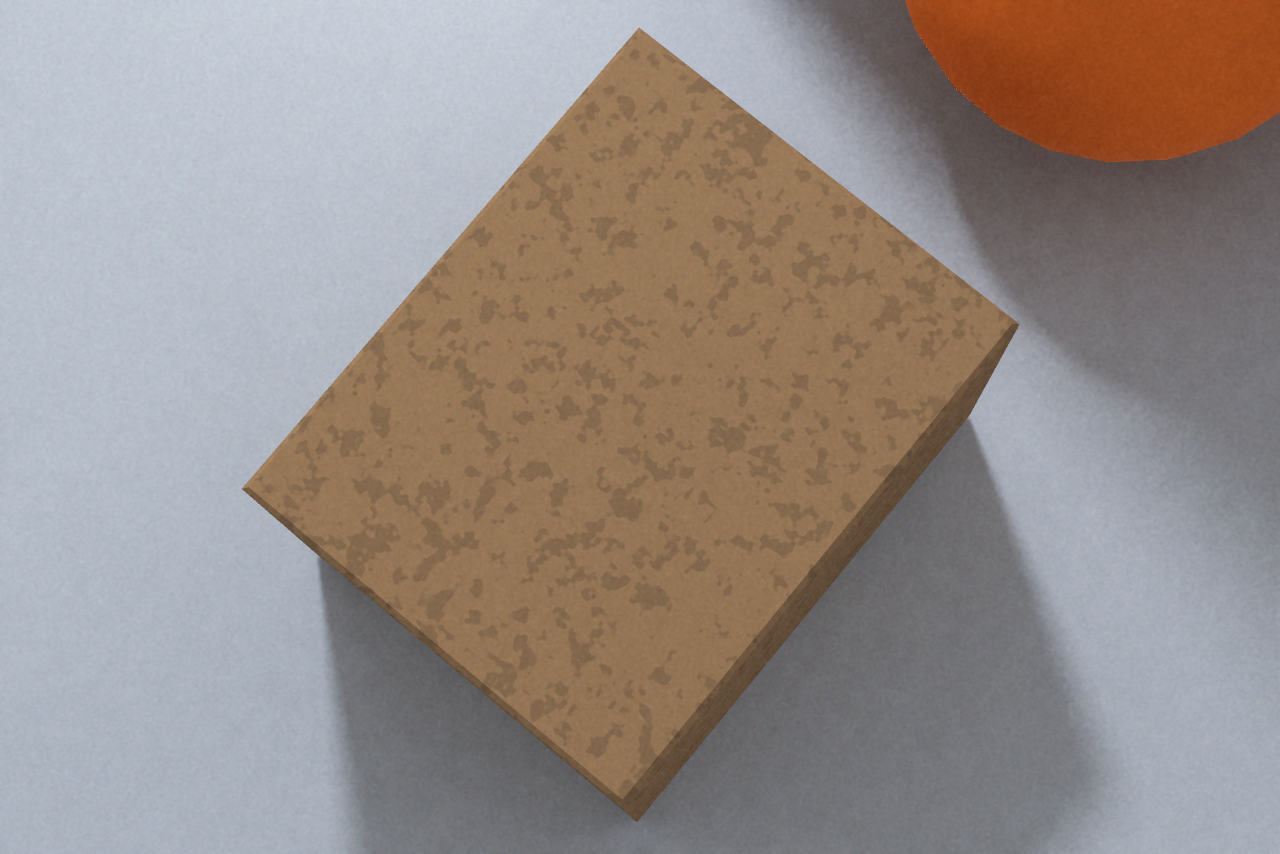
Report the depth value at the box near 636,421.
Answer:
about 34.0 cm
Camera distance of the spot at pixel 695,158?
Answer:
about 34.7 cm
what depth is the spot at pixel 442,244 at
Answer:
about 41.5 cm
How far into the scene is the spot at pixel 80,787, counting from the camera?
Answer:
about 40.0 cm
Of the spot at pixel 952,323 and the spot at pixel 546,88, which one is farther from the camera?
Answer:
the spot at pixel 546,88
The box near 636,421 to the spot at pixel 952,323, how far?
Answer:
about 4.6 cm
